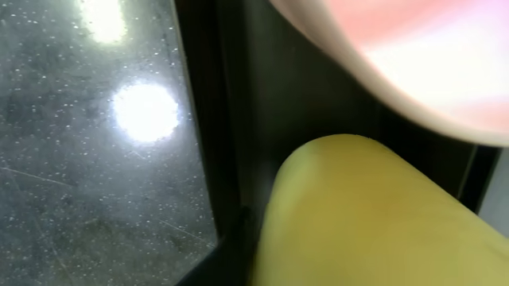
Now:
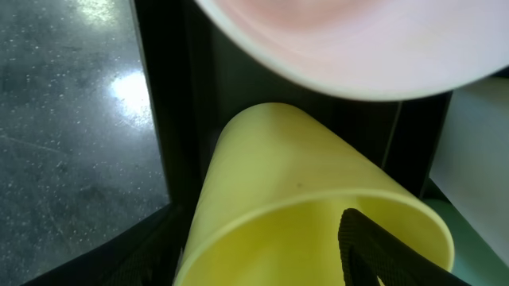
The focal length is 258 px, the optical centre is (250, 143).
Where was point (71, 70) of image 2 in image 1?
[79, 99]
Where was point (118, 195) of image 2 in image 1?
[125, 229]
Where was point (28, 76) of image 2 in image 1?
[33, 107]
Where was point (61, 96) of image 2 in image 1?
[68, 127]
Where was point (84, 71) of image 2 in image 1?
[93, 101]
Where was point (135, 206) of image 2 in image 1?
[144, 239]
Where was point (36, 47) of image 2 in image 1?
[43, 76]
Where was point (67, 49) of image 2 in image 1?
[76, 78]
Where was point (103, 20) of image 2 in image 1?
[115, 48]
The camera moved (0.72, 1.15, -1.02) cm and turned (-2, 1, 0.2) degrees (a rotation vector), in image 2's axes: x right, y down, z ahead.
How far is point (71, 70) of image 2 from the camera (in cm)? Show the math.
In image 1: (79, 99)
Lens distortion: small
Without the rotation = (79, 99) rotated by (2, -1, -0.2) degrees = (71, 90)
Parallax in y = 90 − 70 = 20 px
Pixels from centre = 90 − 143 = -53 px
Depth = (focal length × move down − pixels from centre × move ahead) / parallax = (258 × 1.15 − (-53) × (-1.02)) / 20 = (296.7 − 54.06) / 20 = 242.64 / 20 = 12.1 cm
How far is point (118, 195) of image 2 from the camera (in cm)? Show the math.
In image 1: (125, 229)
Lens distortion: small
Without the rotation = (125, 229) rotated by (2, -1, -0.2) degrees = (121, 220)
Parallax in y = 220 − 195 = 25 px
Pixels from centre = 220 − 143 = 77 px
Depth = (focal length × move down − pixels from centre × move ahead) / parallax = (258 × 1.15 − 77 × (-1.02)) / 25 = (296.7 − (-78.54)) / 25 = 375.24 / 25 = 15.0 cm
